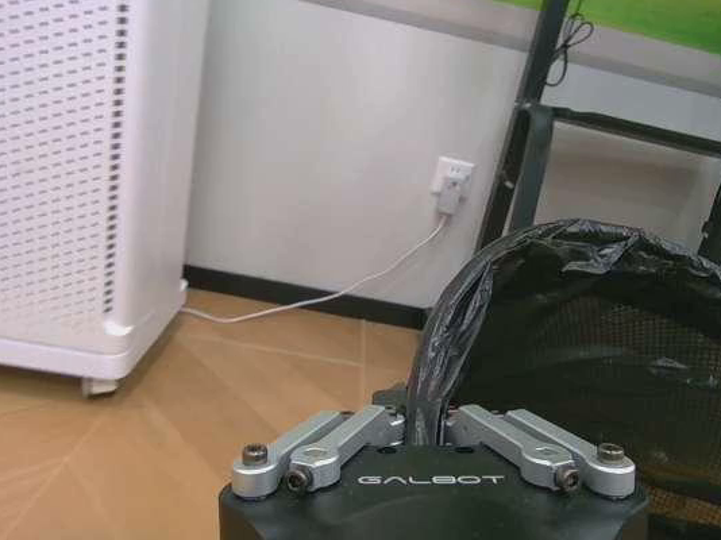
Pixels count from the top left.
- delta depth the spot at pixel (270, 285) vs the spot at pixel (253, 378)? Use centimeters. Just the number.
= 31.6
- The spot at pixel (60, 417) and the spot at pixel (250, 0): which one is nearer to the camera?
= spot at pixel (60, 417)
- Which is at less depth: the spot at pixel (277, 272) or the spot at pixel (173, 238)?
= spot at pixel (173, 238)
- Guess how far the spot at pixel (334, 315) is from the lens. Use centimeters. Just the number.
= 133.7
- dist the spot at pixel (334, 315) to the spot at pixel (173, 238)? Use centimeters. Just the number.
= 49.2
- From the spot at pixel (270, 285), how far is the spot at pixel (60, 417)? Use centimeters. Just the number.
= 59.4
